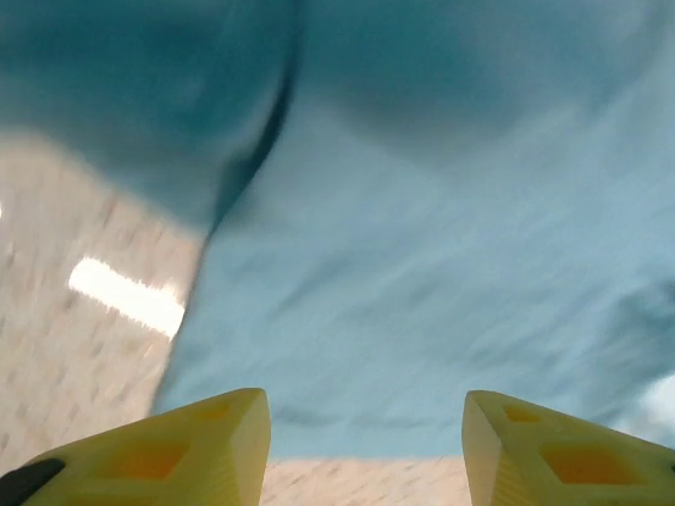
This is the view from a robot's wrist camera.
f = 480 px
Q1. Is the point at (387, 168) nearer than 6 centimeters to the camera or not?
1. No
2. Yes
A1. 1.

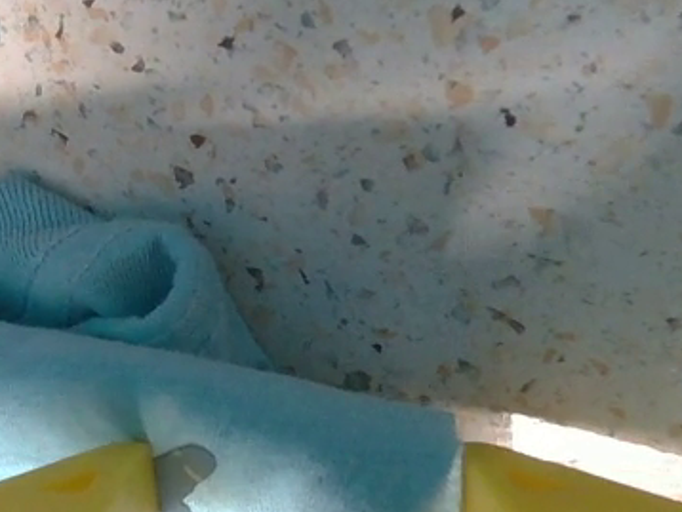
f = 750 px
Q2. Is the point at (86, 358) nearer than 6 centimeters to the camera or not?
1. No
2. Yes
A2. 1.

